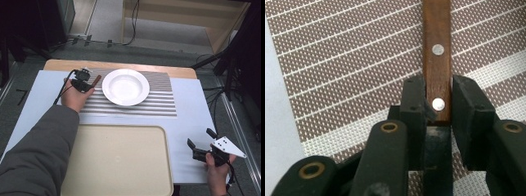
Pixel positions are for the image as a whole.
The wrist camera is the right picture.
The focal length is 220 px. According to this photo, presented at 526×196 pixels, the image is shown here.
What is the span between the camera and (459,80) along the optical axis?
0.090m

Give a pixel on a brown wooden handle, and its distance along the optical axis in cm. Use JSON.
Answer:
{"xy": [437, 31], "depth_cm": 10.0}

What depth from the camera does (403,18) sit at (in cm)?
12.7

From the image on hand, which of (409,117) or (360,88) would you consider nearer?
(409,117)

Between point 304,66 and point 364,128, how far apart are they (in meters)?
0.049

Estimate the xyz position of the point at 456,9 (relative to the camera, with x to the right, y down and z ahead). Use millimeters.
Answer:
(36, -53, 125)

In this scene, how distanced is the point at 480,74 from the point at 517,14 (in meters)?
0.045

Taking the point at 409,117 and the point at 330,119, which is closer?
the point at 409,117

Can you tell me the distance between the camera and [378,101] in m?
0.115

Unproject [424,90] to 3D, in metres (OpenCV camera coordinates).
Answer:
(0.011, -0.003, 0.086)

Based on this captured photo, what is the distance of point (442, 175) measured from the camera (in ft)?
0.287

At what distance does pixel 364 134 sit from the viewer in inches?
4.38

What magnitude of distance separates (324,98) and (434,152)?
0.210ft

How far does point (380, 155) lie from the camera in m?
0.060

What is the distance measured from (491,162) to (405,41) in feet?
0.257

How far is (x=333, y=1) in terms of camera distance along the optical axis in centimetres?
13.4

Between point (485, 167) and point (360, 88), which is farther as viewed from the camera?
point (360, 88)

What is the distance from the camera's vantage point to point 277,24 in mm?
133
